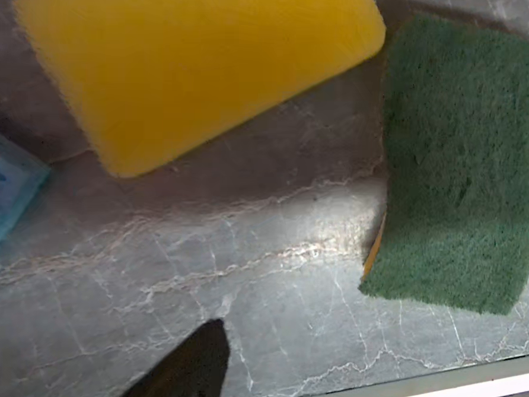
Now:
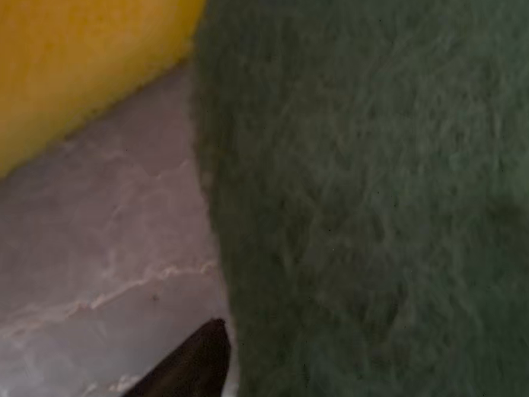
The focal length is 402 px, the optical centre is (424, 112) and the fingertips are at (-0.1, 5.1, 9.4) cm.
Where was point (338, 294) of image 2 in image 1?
[439, 180]
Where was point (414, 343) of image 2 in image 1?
[472, 209]
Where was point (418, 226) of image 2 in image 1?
[479, 149]
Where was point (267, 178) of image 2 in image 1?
[413, 121]
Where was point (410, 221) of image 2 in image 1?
[475, 146]
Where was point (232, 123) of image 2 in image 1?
[400, 94]
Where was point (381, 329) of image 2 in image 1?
[456, 201]
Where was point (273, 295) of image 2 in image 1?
[410, 178]
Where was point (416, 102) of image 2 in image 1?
[482, 91]
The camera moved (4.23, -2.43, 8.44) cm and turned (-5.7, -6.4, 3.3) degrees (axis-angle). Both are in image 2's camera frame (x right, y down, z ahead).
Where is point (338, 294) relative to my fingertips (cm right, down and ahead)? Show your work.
Same point in image 1: (439, 180)
Lens distortion: small
With the camera's turn undone = (439, 180) rotated by (5.7, 6.4, -3.3) degrees = (487, 138)
Shift in y = 138 - 294 = -156 px
Pixels from centre = 138 - 112 = 26 px
Depth = (focal length * move down - pixels from centre * move ahead) / shift = (402 * (-2.43) - 26 * 8.44) / (-156) = (-976.86 - 219.44) / (-156) = -1196.3 / (-156) = 7.7 cm
Right of the camera ~ -1.7 cm
Down from the camera ~ 3.3 cm
From the fingertips = (right, down, depth) - fingertips = (-1.7, 3.3, 7.7) - (-0.1, 5.1, 9.4) = (-1.6, -1.8, -1.7) cm
Would the fingertips close on that exact spot? no
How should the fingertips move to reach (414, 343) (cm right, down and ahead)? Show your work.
Same point in image 1: (472, 209)
Lens distortion: small
With the camera's turn undone = (472, 209) rotated by (5.7, 6.4, -3.3) degrees = (521, 165)
Shift in y = 165 - 343 = -178 px
Pixels from centre = 165 - 112 = 53 px
Depth = (focal length * move down - pixels from centre * move ahead) / shift = (402 * (-2.43) - 53 * 8.44) / (-178) = (-976.86 - 447.32) / (-178) = -1424.18 / (-178) = 8.0 cm
Right of the camera ~ -0.2 cm
Down from the camera ~ 4.3 cm
From the fingertips = (right, down, depth) - fingertips = (-0.2, 4.3, 8.0) - (-0.1, 5.1, 9.4) = (-0.1, -0.8, -1.4) cm
Would the fingertips close on that exact spot? maybe
